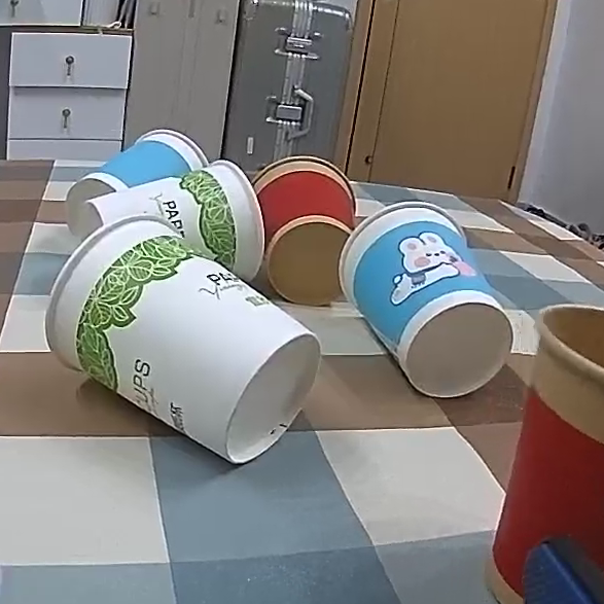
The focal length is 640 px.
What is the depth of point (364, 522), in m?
0.225
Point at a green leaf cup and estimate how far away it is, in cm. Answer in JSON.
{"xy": [184, 345], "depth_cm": 22.6}
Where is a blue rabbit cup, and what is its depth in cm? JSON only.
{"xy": [426, 309], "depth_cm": 29.1}
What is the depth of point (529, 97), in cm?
278.2
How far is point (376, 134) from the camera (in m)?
2.640
